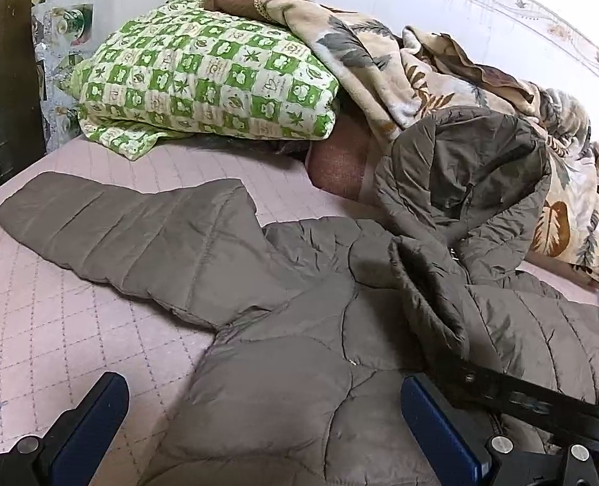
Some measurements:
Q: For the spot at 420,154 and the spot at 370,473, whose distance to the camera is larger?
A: spot at 420,154
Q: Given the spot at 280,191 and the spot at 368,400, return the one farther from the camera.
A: spot at 280,191
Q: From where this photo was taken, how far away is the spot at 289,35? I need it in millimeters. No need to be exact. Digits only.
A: 454
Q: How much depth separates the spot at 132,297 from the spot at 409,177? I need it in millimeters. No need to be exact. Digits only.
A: 131
